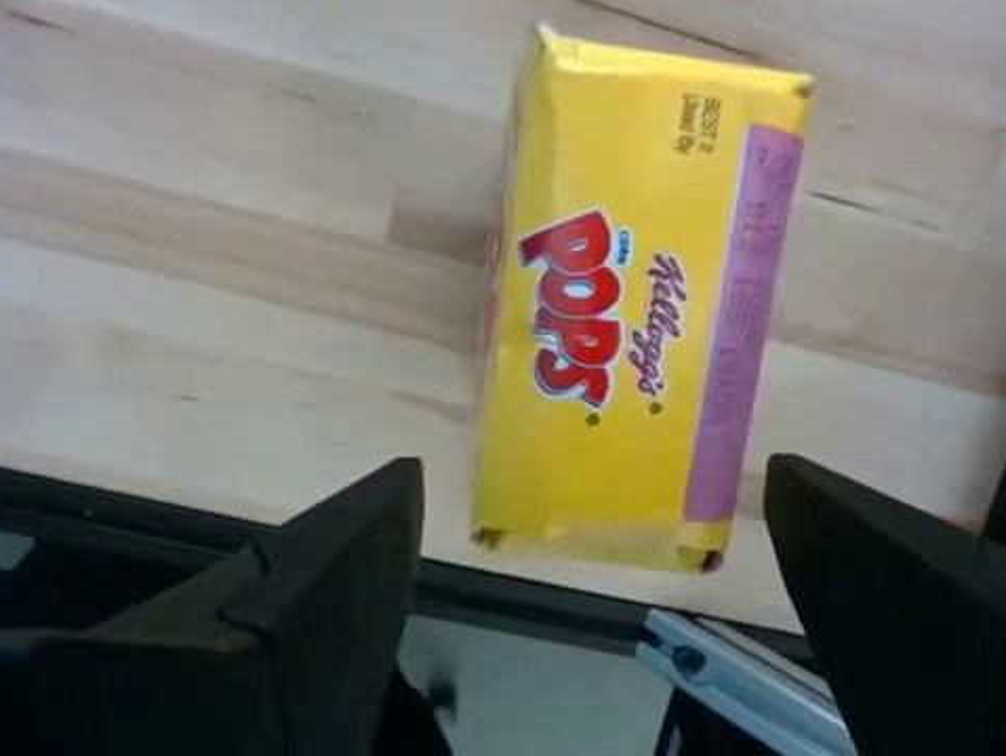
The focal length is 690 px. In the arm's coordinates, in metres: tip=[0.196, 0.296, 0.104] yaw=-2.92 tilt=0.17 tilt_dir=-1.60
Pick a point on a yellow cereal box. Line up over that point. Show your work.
Yellow cereal box: at (657, 137)
Going straight down, the gripper lands at: (614, 487)
Error right in the image: about 0.004 m
Error up in the image: about 0.052 m
Image right, in the arm's axes = (cos(yaw), sin(yaw)) = (cos(-2.92), sin(-2.92)) = (-0.976, -0.220)
Image up, in the arm's axes = (-sin(yaw), cos(yaw)) = (0.220, -0.976)
Move = error right * image right + error up * image up = 0.004 * (-0.976, -0.220) + 0.052 * (0.220, -0.976) = (0.008, -0.052) m
New position = tip + move = (0.196, 0.296) + (0.008, -0.052) = (0.204, 0.244) m
Distance to move = sqrt(0.008^2 + (-0.052)^2) = 0.053 m
Lined up before the move (within 0.02 m)? 0.053 >= 0.02, so no
